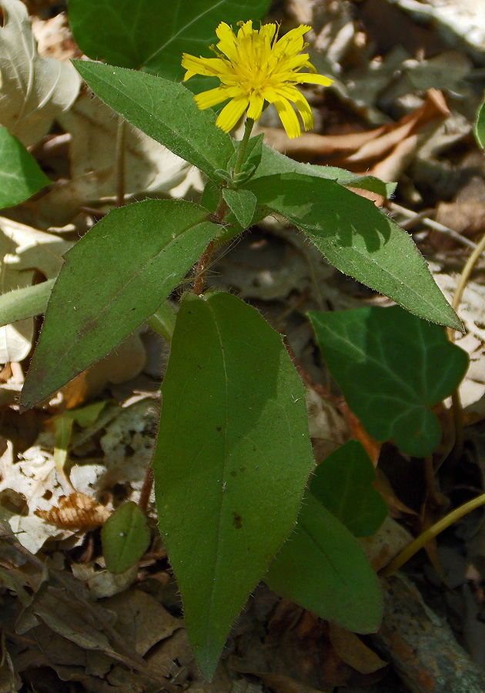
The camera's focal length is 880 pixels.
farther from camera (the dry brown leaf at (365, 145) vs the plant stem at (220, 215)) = the dry brown leaf
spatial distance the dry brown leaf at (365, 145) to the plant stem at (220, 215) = 0.092 metres
